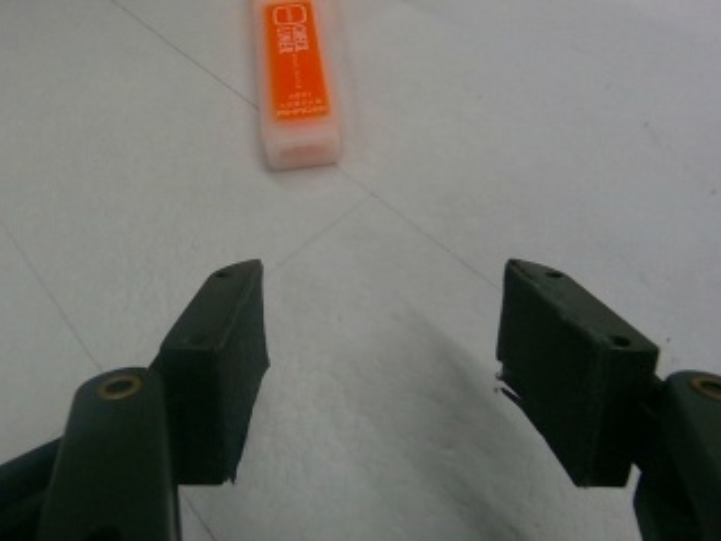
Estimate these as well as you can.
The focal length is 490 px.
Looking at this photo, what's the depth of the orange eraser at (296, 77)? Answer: 163 millimeters
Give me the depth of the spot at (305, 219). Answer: 151 millimeters
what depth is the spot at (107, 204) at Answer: 157 millimeters
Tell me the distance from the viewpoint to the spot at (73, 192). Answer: 160 millimeters
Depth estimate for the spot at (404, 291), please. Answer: 137 millimeters
